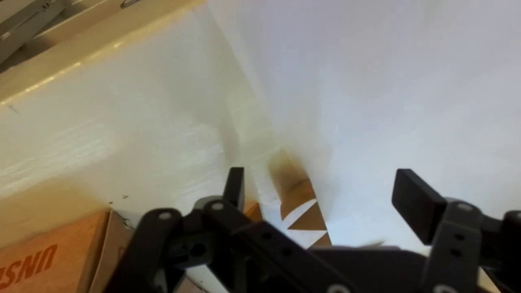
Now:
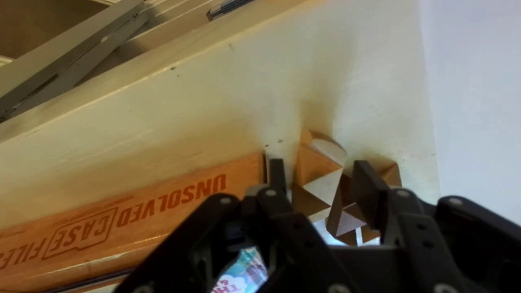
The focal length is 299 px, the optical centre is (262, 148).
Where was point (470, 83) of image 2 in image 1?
[320, 124]
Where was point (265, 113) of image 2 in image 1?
[93, 173]
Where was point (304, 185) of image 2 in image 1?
hidden
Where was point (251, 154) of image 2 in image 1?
[93, 214]
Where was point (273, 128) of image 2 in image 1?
[110, 186]
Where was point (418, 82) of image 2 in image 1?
[262, 128]
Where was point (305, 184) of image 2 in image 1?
hidden
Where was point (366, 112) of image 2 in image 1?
[214, 161]
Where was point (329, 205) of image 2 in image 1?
hidden
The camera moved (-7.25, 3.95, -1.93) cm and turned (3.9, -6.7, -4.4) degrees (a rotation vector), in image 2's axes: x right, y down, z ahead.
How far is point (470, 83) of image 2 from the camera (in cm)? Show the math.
In image 1: (320, 124)
Lens distortion: small
With the camera's turn undone = (320, 124) rotated by (-3.9, 6.7, 4.4) degrees = (358, 150)
Parallax in x = 358 - 470 = -112 px
Pixels from centre = 358 - 262 = 96 px
Depth = (focal length * move right - pixels from centre * move ahead) / parallax = (299 * (-7.25) - 96 * (-1.93)) / (-112) = (-2167.75 - (-185.28)) / (-112) = -1982.47 / (-112) = 17.7 cm
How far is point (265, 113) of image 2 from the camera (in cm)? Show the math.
In image 1: (93, 173)
Lens distortion: small
With the camera's turn undone = (93, 173) rotated by (-3.9, 6.7, 4.4) degrees = (133, 181)
Parallax in x = 133 - 265 = -132 px
Pixels from centre = 133 - 262 = -129 px
Depth = (focal length * move right - pixels from centre * move ahead) / parallax = (299 * (-7.25) - (-129) * (-1.93)) / (-132) = (-2167.75 - 248.97) / (-132) = -2416.72 / (-132) = 18.3 cm
